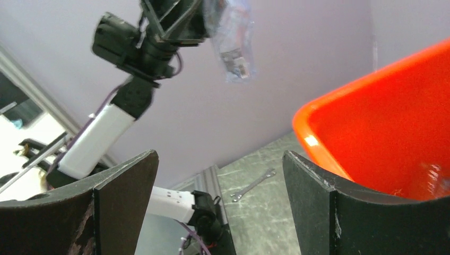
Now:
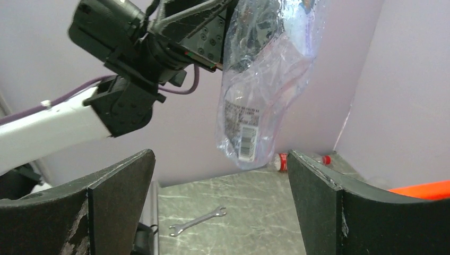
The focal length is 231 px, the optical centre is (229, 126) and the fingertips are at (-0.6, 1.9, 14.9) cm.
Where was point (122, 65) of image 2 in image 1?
[128, 66]
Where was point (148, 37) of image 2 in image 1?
[143, 43]
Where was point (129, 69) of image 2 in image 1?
[133, 68]
